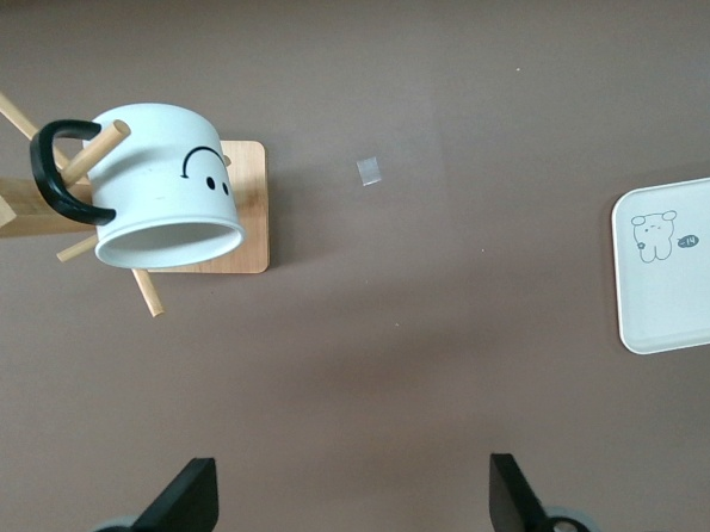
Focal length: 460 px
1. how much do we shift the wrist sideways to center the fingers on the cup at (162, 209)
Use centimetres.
My estimate is 12.3 centimetres left.
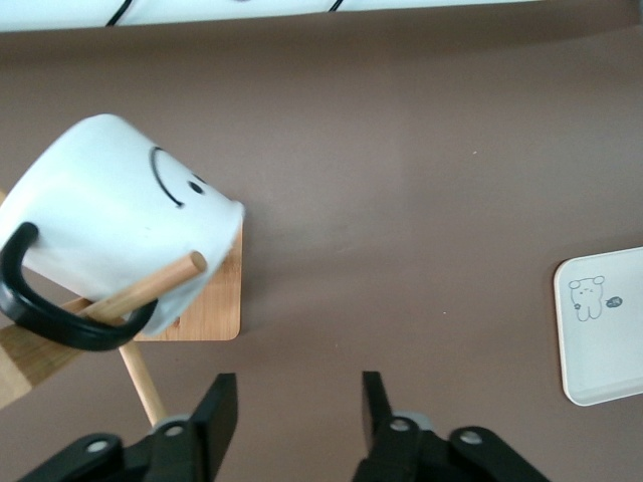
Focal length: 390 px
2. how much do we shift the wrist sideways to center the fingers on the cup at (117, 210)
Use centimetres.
My estimate is 7.8 centimetres left.
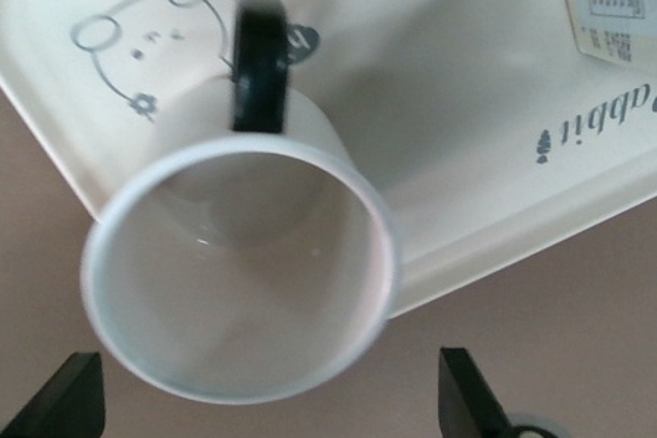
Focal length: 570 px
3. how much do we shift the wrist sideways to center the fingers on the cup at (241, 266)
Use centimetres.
My estimate is 2.0 centimetres left.
